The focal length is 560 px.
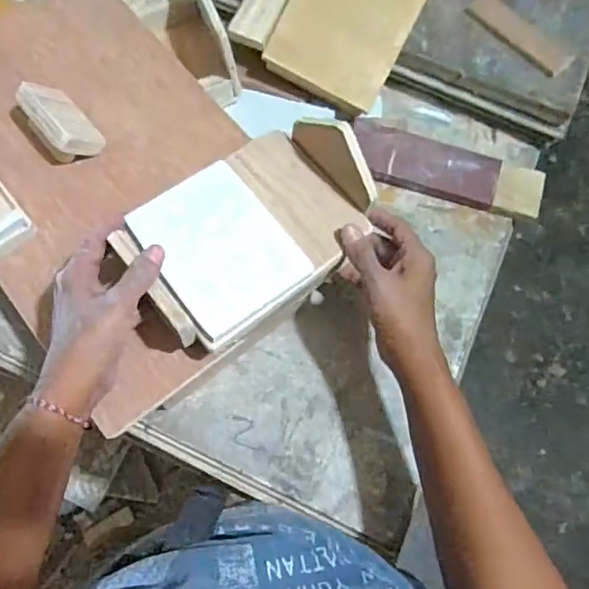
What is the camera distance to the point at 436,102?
609mm

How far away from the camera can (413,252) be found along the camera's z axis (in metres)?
0.426

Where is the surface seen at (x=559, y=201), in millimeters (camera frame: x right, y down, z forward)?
(736, -262, 1623)

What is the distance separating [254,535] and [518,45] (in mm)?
541

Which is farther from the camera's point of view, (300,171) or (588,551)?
(588,551)

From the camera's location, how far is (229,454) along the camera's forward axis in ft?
1.548

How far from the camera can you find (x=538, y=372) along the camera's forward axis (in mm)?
1445

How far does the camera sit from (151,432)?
0.479 metres

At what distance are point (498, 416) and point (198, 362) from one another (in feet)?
3.617

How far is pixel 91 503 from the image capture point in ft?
3.714

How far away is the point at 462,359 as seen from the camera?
0.526 m

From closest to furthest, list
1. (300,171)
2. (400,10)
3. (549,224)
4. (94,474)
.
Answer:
(300,171), (400,10), (94,474), (549,224)

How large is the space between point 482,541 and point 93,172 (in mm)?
415

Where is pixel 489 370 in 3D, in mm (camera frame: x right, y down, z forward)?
(468, 183, 1389)

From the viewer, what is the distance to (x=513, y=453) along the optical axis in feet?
4.411

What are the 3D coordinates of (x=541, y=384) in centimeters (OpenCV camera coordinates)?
(60.6, 22.2, 142.4)

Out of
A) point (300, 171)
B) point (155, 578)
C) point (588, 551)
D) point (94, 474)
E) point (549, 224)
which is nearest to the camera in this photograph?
point (155, 578)

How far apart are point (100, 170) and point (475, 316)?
1.215 ft

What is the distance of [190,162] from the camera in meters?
0.500

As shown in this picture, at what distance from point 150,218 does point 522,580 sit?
1.134ft

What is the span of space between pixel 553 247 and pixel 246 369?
1.330 m

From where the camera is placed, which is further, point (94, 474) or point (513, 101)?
point (94, 474)

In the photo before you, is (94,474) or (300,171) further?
(94,474)
